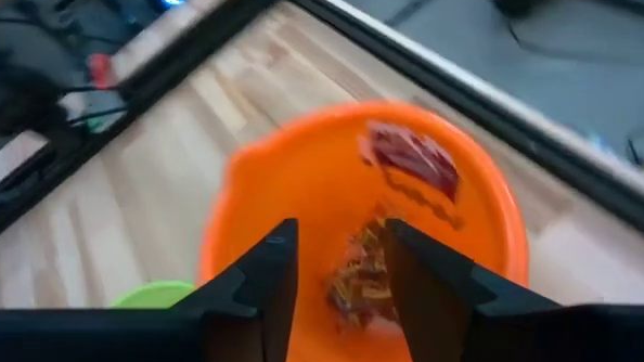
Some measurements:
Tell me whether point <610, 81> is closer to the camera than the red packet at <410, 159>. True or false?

false

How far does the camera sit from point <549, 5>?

I'd say 4.6 feet.

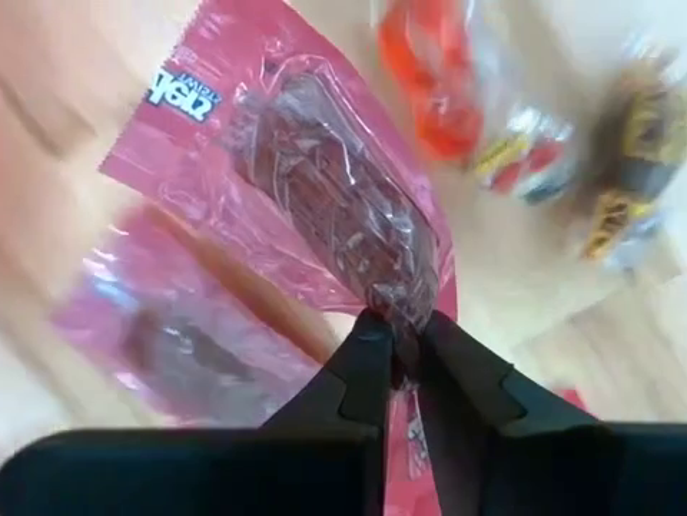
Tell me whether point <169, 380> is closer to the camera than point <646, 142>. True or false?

false

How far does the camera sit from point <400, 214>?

I'd say 0.4 feet.

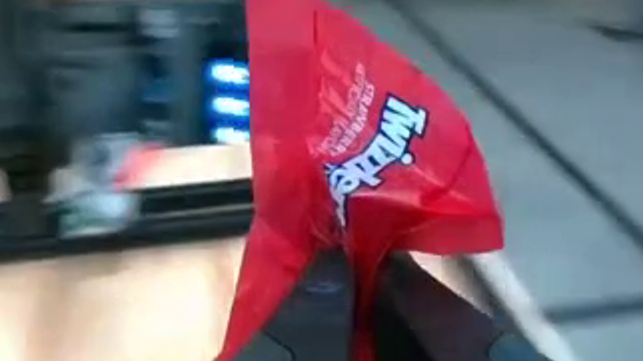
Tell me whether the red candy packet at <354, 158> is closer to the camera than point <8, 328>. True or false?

true

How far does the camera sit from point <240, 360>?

I'd say 0.2 feet.

